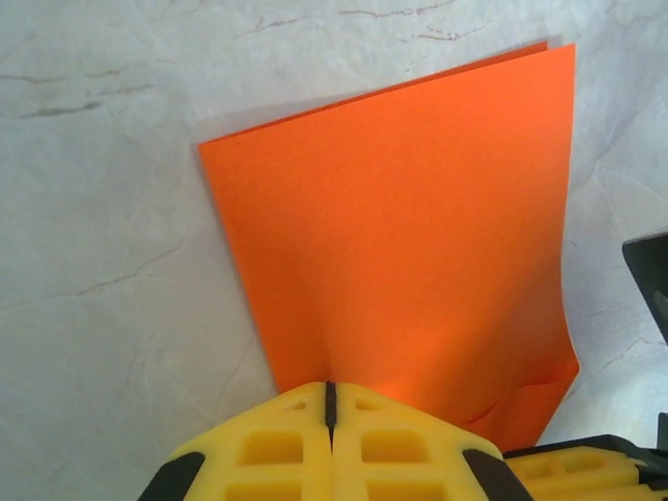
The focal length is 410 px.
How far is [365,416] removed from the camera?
0.073m

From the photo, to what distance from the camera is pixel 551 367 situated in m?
0.141

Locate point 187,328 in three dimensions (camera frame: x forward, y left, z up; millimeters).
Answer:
(76, 26, -14)

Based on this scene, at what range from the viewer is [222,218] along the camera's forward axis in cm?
7.4

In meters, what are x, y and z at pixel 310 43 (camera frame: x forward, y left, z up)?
(0.074, 0.003, 0.038)

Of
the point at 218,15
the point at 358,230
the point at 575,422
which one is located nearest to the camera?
the point at 218,15

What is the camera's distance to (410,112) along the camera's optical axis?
88 mm

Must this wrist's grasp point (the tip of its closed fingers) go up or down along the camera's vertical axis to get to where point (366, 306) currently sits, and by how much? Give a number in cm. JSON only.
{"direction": "up", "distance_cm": 2.3}

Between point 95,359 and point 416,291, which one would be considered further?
point 416,291

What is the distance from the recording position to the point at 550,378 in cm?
14.2

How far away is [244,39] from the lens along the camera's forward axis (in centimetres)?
6.9

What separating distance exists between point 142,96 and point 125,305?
3.4 centimetres

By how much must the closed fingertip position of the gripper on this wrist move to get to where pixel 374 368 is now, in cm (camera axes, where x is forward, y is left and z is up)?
(0.8, -1.1, 0.6)

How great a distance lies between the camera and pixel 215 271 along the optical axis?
7.6 cm

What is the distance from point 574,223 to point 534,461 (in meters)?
0.073

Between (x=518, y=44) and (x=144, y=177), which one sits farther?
(x=518, y=44)

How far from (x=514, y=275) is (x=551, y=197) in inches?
0.99

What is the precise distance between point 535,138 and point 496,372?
7.0cm

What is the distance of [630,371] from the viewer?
0.567ft

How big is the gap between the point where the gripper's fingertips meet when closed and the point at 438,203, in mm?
54

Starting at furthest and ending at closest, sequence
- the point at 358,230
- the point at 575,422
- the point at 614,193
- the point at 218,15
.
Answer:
the point at 575,422, the point at 614,193, the point at 358,230, the point at 218,15

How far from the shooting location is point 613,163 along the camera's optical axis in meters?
0.130

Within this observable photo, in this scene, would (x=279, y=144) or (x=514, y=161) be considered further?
(x=514, y=161)

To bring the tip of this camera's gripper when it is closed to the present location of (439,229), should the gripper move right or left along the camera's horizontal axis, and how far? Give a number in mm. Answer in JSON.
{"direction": "right", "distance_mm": 27}

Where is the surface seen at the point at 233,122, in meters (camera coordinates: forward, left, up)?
(0.071, 0.016, 0.022)

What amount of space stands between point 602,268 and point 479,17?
3.92 inches

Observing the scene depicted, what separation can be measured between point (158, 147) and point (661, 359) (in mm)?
226
